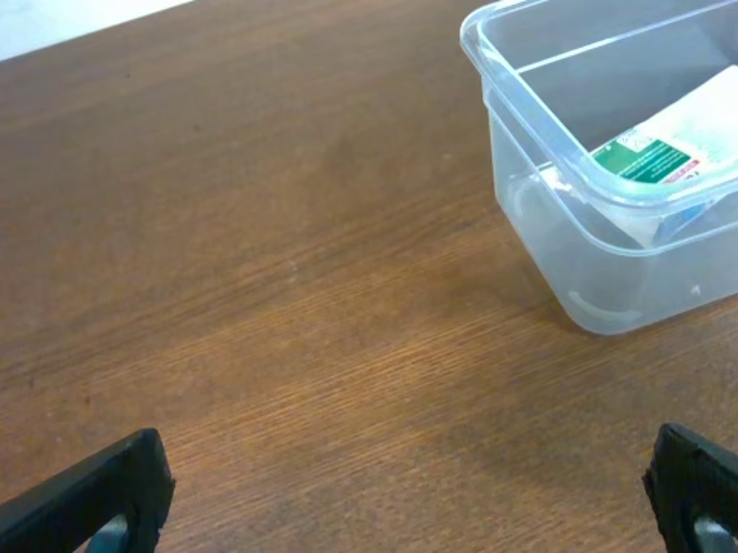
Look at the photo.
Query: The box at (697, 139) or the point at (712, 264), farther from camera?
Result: the box at (697, 139)
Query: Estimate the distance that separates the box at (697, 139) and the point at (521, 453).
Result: 0.17 metres
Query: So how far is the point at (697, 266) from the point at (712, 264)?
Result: 0.01 metres
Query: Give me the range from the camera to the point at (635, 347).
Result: 0.21 metres
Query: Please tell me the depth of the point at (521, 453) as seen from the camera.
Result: 0.19 metres
